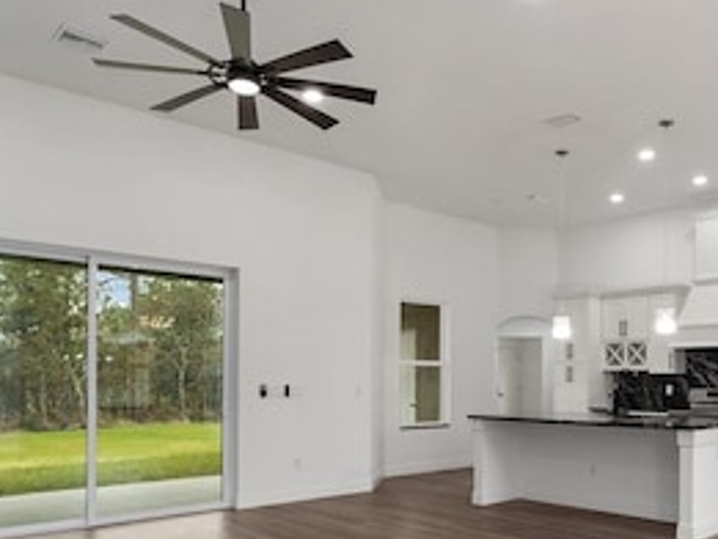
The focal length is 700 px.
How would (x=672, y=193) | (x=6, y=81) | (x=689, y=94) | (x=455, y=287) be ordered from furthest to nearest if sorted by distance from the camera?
(x=455, y=287) → (x=672, y=193) → (x=6, y=81) → (x=689, y=94)

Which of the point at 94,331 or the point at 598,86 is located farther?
the point at 94,331

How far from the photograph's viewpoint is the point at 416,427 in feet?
30.2

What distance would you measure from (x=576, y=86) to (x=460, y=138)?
1.58 m

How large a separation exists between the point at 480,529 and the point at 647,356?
14.2 feet

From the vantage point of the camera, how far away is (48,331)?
21.2 feet

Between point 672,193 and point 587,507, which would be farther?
point 672,193

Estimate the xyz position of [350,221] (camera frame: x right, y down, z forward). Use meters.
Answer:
(0.01, -0.47, 7.98)

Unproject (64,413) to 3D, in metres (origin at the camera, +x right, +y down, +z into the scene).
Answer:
(-2.30, 1.25, 6.39)

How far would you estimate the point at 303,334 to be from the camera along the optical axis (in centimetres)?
749

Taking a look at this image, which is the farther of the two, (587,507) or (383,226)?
(383,226)

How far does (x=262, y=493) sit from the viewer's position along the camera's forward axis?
6974 mm

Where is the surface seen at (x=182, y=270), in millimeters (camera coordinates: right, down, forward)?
(-1496, 81, 7095)

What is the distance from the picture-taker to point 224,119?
686cm

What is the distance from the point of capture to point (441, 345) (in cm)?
958

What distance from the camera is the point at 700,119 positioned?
19.1 feet

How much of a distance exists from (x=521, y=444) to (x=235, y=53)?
4.48 meters

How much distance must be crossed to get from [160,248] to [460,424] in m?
4.69

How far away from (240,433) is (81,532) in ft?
4.95

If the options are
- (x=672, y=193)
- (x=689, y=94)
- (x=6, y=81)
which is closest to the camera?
(x=689, y=94)

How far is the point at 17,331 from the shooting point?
6.40 meters

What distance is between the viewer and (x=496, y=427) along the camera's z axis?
267 inches

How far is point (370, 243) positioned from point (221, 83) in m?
4.07
